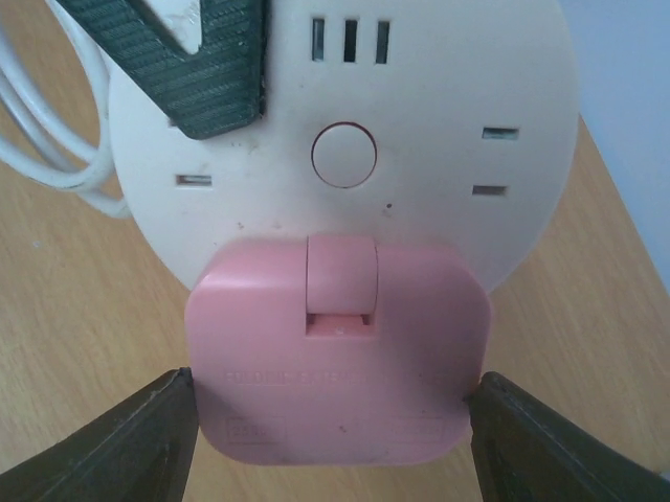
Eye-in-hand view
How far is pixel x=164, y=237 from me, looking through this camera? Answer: Estimated at 4 in.
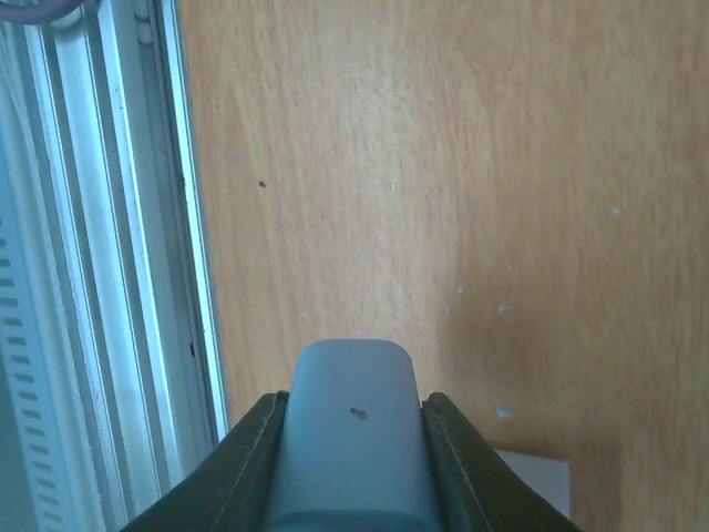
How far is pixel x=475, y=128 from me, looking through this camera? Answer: Estimated at 5 in.
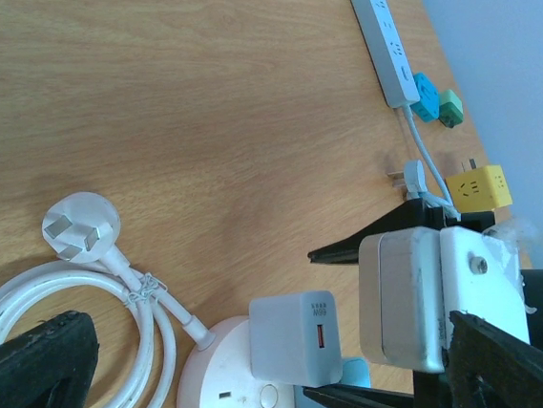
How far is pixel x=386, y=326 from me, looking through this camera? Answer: Estimated at 5 in.
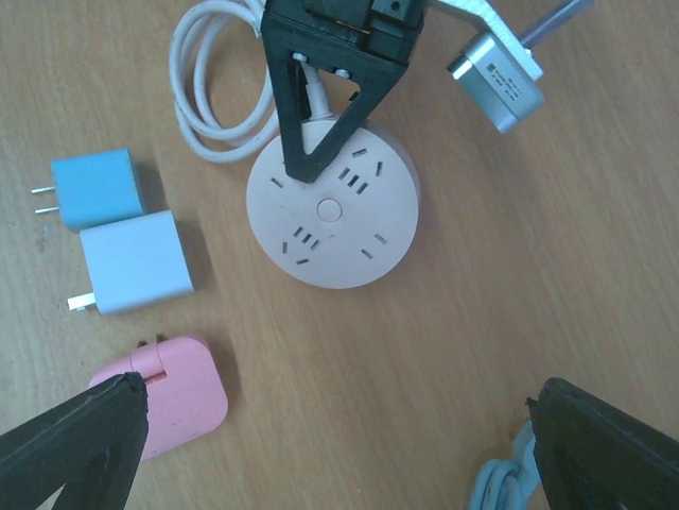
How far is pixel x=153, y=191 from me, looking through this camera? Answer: Estimated at 11 in.
